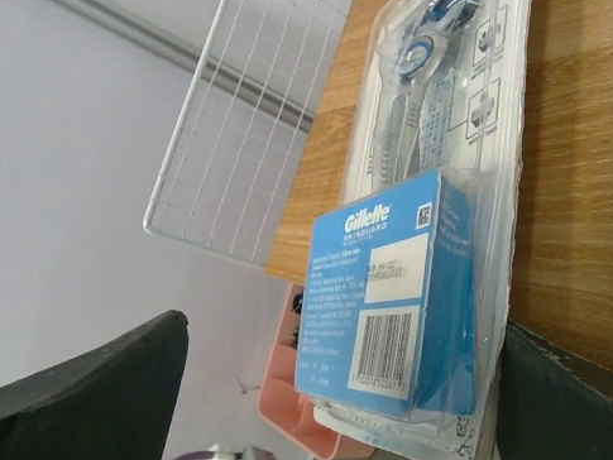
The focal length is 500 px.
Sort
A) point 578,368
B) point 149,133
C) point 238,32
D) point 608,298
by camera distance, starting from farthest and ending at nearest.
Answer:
point 149,133, point 238,32, point 608,298, point 578,368

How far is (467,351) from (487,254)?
27 millimetres

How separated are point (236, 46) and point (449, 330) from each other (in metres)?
0.665

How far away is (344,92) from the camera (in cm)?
26.1

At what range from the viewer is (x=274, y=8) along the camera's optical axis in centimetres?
58.8

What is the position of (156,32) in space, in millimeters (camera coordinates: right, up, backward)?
(-210, 277, -722)

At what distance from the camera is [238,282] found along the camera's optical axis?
2.717 feet

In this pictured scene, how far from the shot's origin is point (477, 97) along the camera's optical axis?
0.153 meters

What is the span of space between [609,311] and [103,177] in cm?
70.0

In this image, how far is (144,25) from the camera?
2.338 feet

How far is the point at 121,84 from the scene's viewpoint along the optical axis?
720 mm

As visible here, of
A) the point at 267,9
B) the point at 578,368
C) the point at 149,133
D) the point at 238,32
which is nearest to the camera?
the point at 578,368

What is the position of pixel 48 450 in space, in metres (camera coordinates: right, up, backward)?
(-0.040, -0.035, -0.079)

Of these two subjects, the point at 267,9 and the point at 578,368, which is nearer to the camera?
the point at 578,368

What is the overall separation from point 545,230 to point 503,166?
2.5 centimetres

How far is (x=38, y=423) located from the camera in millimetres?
76

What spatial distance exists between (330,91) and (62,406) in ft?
0.738

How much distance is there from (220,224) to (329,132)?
568 mm

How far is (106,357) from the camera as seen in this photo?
105 mm

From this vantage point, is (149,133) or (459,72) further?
(149,133)

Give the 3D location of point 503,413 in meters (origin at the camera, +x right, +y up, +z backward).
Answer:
(0.050, -0.046, -0.119)

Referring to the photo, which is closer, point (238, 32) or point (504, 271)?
point (504, 271)

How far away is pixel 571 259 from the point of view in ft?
0.435
